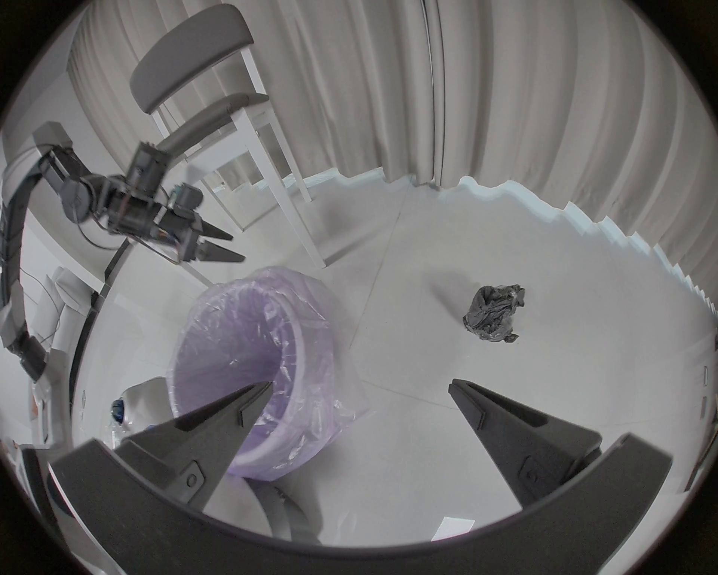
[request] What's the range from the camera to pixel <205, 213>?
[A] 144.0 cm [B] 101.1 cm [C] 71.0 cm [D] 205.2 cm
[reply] [B] 101.1 cm
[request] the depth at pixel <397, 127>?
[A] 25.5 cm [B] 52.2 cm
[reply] [B] 52.2 cm
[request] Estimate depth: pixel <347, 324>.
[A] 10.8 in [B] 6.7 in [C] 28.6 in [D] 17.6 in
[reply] [D] 17.6 in
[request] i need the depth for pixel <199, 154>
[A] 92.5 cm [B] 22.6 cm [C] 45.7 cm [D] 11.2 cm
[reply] [B] 22.6 cm
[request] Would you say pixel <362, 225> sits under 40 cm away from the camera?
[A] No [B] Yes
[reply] [A] No
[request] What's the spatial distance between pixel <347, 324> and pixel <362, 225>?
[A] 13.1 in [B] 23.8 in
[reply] [A] 13.1 in
